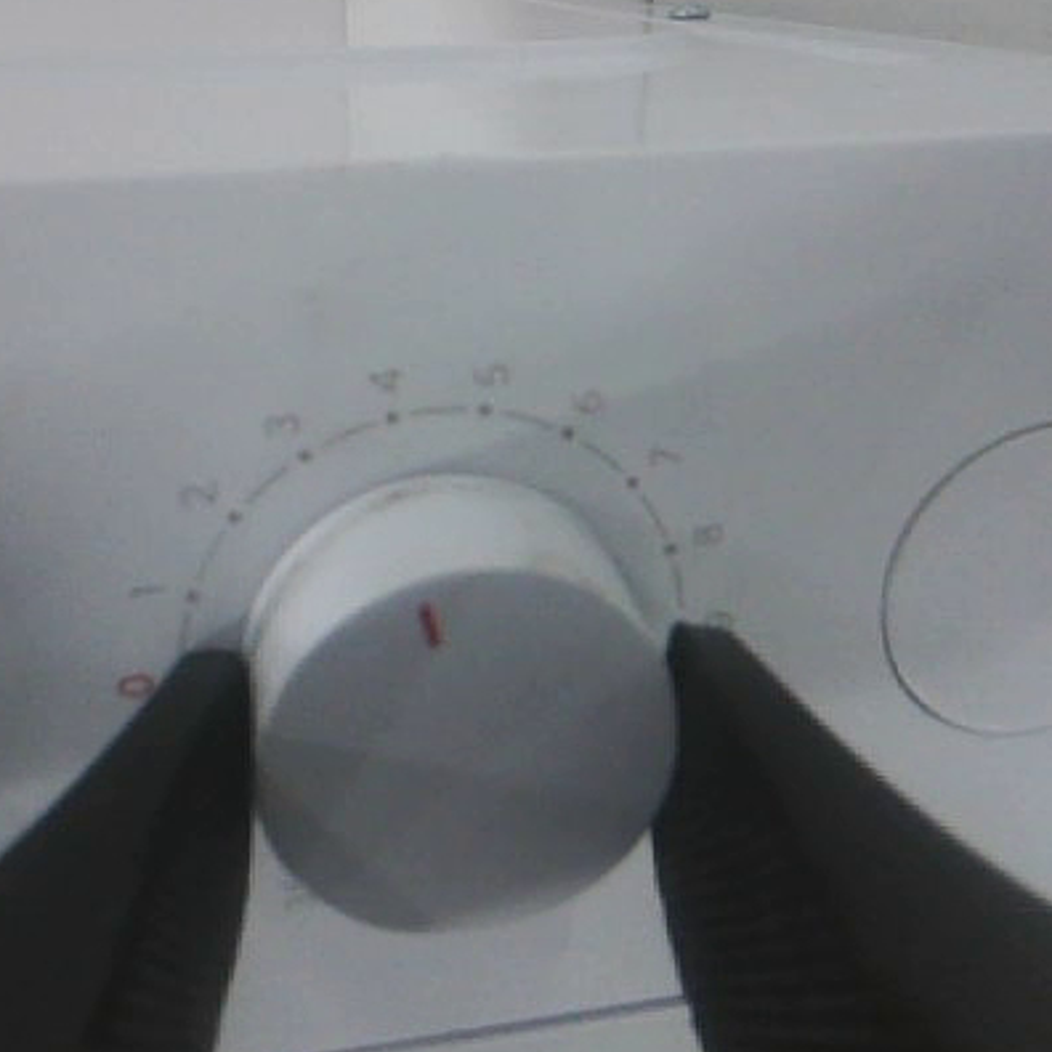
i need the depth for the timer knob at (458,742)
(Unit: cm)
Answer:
10.7 cm
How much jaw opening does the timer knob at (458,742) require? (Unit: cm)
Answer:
3.3 cm
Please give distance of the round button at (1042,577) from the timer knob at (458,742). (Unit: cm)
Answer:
6.4 cm
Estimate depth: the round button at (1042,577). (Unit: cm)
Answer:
13.3 cm
